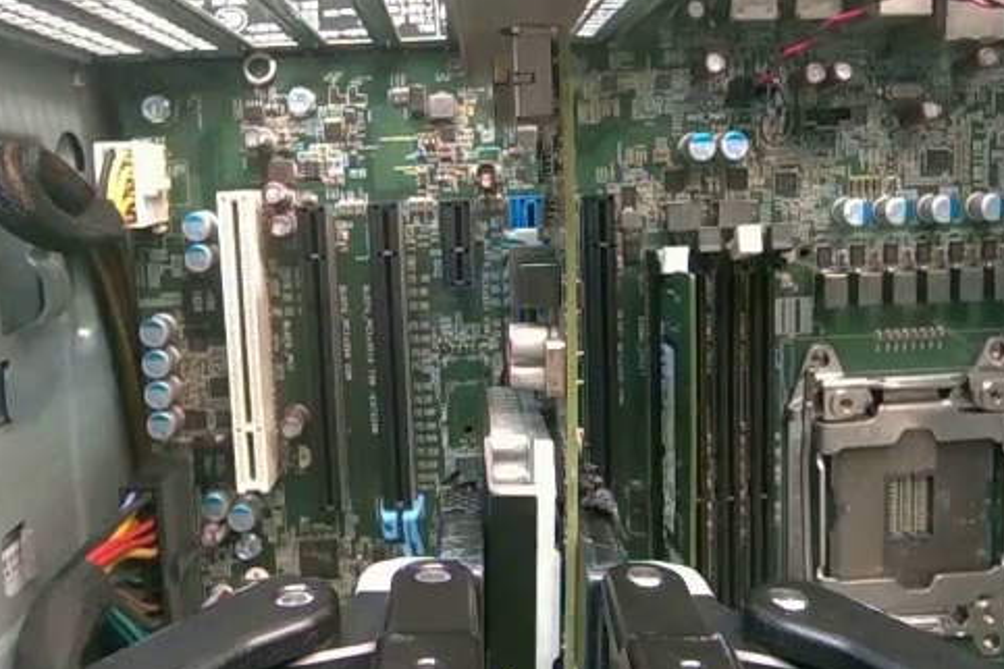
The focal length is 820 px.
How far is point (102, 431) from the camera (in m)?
0.230
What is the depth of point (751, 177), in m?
0.241
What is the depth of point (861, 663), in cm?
8.8
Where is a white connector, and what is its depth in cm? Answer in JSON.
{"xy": [238, 206], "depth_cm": 22.6}
